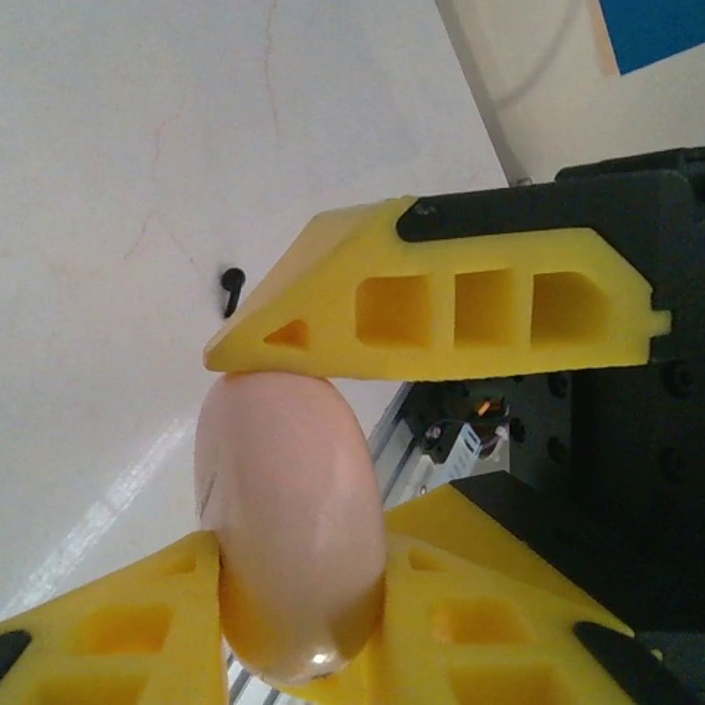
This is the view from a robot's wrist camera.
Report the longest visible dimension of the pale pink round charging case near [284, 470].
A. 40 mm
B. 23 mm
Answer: A.
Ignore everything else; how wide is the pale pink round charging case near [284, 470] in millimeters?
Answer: 23 mm
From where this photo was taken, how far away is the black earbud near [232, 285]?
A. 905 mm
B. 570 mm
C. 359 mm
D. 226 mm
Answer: C.
